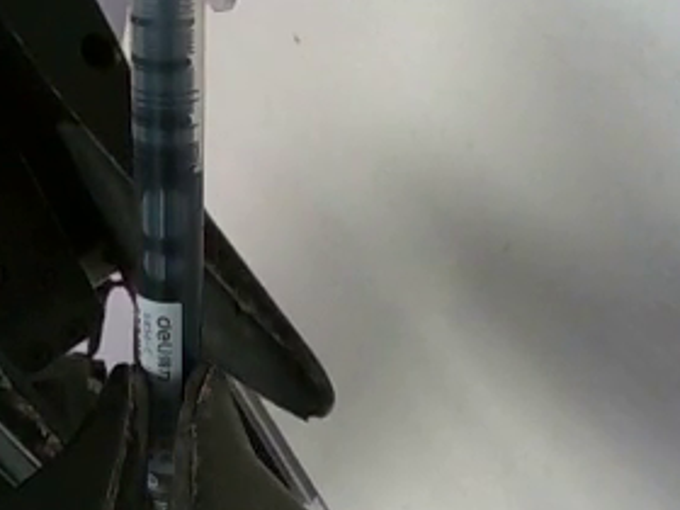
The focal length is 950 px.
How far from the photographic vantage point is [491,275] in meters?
0.415

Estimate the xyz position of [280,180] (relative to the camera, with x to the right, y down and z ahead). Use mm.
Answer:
(-36, -43, 561)

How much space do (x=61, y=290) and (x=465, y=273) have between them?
250 mm

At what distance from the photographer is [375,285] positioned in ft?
1.591

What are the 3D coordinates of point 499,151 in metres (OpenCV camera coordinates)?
(0.065, -0.043, 0.408)

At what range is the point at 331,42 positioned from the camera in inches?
20.07

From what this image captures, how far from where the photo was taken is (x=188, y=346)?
138mm

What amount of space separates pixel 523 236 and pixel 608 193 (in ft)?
0.149

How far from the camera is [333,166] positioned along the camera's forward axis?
1.682 ft

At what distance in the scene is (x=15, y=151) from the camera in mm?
197

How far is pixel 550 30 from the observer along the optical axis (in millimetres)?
383

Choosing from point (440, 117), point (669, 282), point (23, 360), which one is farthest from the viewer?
point (440, 117)

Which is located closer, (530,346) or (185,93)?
(185,93)

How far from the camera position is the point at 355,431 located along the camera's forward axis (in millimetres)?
505

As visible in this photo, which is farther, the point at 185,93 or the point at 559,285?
the point at 559,285

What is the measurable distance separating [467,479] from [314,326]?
0.140 m

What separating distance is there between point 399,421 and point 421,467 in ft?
0.084

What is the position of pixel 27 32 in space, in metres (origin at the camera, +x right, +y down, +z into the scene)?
(-0.060, -0.043, 0.177)

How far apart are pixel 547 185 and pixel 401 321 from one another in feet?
0.372

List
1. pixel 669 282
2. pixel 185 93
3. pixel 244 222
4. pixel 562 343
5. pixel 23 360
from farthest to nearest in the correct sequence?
pixel 244 222
pixel 562 343
pixel 669 282
pixel 23 360
pixel 185 93

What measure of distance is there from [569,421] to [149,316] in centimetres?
27.6

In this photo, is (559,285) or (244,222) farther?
(244,222)

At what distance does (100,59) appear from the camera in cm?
18.7
